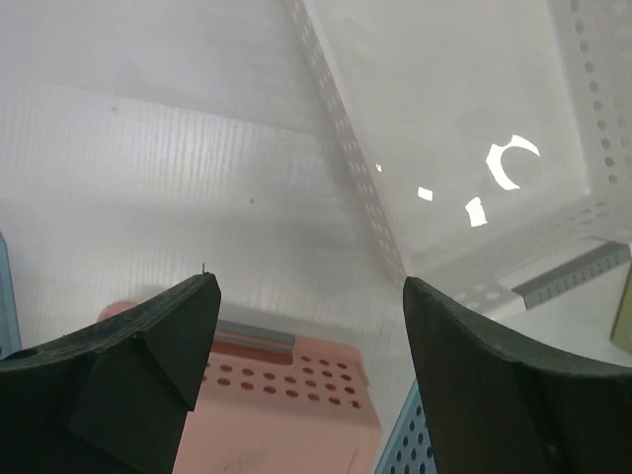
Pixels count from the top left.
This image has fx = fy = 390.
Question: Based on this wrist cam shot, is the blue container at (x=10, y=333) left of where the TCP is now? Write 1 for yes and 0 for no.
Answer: 1

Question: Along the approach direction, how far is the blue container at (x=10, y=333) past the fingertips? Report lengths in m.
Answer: 0.033 m from the fingertips.

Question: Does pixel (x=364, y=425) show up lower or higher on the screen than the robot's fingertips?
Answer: In the shot, pixel (x=364, y=425) appears lower than the robot's fingertips.

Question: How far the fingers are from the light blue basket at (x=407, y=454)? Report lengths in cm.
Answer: 27.0 cm in a straight line.

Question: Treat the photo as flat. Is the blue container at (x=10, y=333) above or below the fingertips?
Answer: The blue container at (x=10, y=333) appears below the fingertips in the photo.

